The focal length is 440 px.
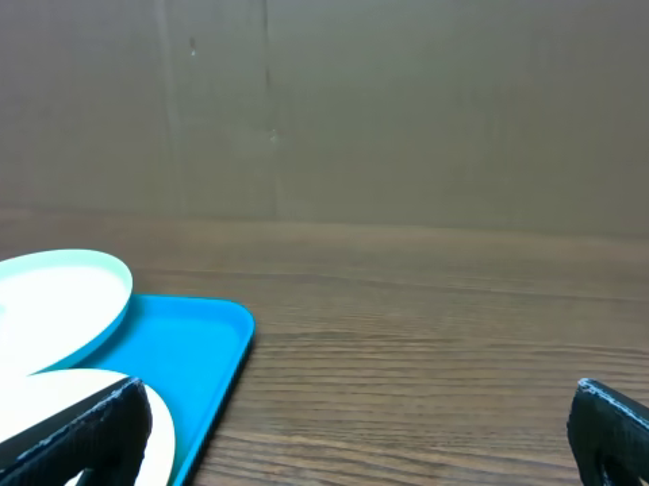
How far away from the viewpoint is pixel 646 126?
1.693ft

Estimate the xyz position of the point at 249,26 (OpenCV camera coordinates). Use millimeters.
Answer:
(-93, -272, 555)

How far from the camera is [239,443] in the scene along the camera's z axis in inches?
11.90

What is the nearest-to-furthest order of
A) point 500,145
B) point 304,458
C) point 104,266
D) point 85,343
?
point 304,458 → point 85,343 → point 104,266 → point 500,145

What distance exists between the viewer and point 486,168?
575 mm

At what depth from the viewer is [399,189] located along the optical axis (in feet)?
2.001

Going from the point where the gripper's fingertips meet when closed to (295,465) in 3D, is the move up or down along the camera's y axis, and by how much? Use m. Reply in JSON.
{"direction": "down", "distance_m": 0.109}

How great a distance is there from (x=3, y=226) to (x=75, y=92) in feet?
0.717

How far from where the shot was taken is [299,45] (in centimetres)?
55.4

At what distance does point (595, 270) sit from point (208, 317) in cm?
43.3

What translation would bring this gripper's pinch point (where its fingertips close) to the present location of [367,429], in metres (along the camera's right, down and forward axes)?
(0.023, 0.097, 0.212)

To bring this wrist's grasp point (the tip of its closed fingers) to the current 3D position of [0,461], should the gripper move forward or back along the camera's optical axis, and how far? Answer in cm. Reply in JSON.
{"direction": "back", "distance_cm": 3.1}

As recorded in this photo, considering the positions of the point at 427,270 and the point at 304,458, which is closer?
the point at 304,458

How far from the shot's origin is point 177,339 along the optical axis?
401mm

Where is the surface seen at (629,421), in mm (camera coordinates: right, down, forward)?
(52, 31, 70)

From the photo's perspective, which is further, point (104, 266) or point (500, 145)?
point (500, 145)

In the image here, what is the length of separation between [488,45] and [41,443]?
0.572 m

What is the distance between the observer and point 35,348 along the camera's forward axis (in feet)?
1.288

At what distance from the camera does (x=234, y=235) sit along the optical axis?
1.986ft

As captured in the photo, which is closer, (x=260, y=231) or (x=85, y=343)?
(x=85, y=343)

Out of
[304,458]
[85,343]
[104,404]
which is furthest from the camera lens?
[85,343]

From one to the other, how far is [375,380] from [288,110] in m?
0.385

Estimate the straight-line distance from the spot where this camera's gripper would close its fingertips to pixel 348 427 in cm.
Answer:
23.5

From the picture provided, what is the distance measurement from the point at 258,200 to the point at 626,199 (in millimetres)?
511

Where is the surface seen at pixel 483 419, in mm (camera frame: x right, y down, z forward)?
(115, 128, 308)

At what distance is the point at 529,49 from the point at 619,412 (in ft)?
1.775

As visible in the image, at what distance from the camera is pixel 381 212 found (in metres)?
0.628
